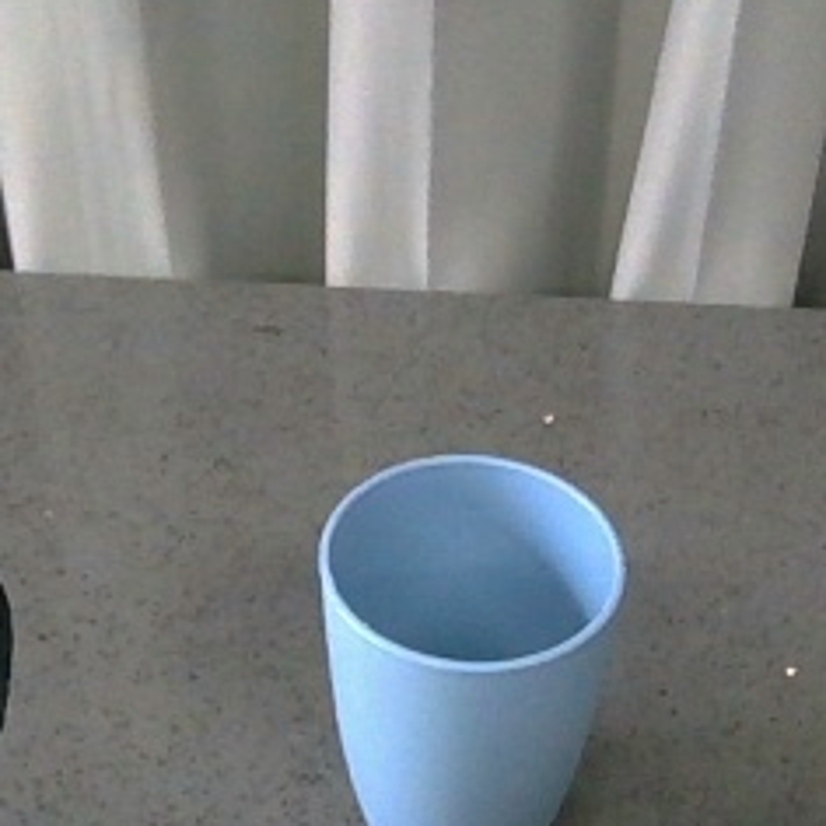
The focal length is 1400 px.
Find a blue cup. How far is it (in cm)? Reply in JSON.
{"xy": [467, 673], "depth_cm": 32.8}
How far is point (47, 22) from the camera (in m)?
0.598
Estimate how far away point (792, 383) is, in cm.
61.1
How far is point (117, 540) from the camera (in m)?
0.516
